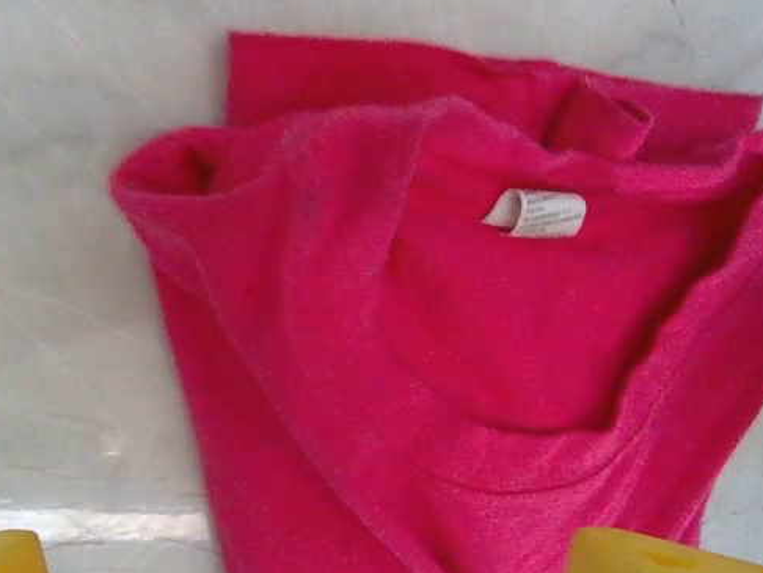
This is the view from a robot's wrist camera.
- From the camera's view, is it false that the small white neck tag located at column 523, row 212 is to the right of the gripper?
A) no
B) yes
- A
- If this photo were rotated 180 degrees, which side would the small white neck tag located at column 523, row 212 be on, right or left?
A) left
B) right
- A
